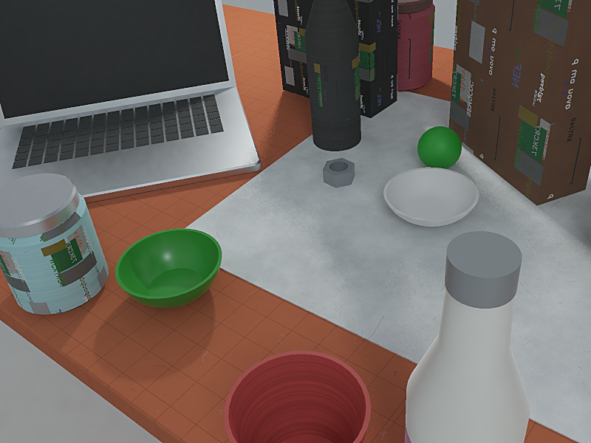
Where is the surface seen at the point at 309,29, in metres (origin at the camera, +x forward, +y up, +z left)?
(0.708, 0.210, -0.016)

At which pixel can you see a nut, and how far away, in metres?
(338, 173), 0.712 metres

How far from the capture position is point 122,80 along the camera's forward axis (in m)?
0.899

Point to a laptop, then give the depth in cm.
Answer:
(120, 95), 90.5 cm

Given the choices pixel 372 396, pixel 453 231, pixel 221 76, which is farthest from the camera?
pixel 221 76

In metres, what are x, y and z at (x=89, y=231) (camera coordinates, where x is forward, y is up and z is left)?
(0.584, -0.009, 0.186)

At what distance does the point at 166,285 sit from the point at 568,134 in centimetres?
41.0

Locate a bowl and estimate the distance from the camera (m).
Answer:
[169,267], 0.628 m

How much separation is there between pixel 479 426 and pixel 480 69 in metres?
0.481

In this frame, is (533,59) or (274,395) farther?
(533,59)

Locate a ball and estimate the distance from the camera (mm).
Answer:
(439, 148), 698 mm

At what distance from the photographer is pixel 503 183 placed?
0.699 meters

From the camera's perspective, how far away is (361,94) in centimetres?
82.8

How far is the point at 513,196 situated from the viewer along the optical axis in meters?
0.679

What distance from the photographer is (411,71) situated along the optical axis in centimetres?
86.9

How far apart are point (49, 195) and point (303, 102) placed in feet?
1.397

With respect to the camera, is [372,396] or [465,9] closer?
[372,396]

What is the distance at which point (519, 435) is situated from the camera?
0.305 meters

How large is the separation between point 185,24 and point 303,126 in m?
0.227

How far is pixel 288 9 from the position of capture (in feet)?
2.759

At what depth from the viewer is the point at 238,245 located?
2.143ft
